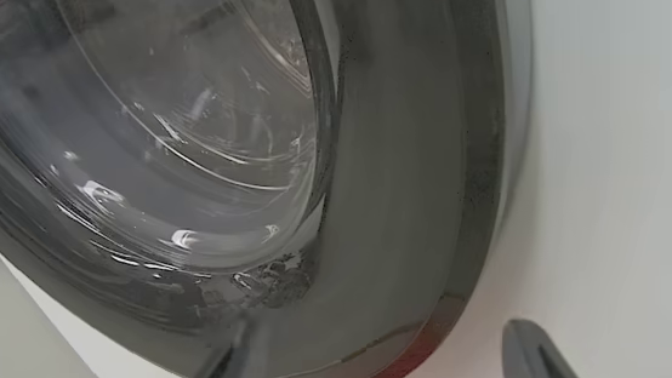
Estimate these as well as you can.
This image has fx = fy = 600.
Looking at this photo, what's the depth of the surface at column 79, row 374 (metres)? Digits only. 0.921
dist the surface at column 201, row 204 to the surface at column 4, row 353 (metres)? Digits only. 0.827
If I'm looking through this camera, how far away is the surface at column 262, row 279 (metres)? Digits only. 0.370
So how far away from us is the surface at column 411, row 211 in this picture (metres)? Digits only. 0.263
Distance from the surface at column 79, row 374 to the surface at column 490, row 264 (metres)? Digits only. 0.822
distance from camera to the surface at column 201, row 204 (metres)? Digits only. 0.447
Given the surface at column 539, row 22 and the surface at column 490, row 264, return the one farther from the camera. surface at column 490, row 264
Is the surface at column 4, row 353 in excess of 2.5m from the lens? No
